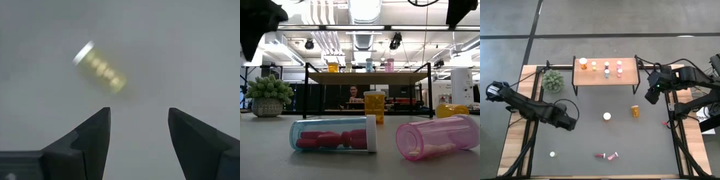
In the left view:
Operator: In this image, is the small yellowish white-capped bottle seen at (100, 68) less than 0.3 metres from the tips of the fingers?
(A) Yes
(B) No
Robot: A
